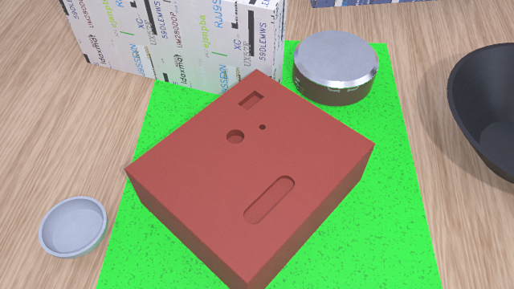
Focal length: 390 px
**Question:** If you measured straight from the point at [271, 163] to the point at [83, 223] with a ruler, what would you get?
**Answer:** 16.0 cm

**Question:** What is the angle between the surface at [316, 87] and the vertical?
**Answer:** 0°

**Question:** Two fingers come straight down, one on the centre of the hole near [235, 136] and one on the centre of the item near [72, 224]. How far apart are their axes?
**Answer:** 13.8 cm

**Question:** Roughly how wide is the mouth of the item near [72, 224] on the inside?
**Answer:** 4.6 cm

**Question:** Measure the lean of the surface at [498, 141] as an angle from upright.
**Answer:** 90°

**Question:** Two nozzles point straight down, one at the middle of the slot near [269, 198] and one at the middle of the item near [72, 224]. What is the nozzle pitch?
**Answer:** 15.1 cm

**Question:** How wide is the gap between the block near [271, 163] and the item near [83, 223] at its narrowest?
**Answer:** 2.7 cm

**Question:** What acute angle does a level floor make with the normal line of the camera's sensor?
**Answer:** 53°

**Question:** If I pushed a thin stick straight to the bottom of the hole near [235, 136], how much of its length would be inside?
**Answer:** 0.8 cm

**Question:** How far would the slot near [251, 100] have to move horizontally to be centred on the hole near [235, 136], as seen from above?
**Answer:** 4.0 cm

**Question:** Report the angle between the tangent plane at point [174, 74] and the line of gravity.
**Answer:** 0°

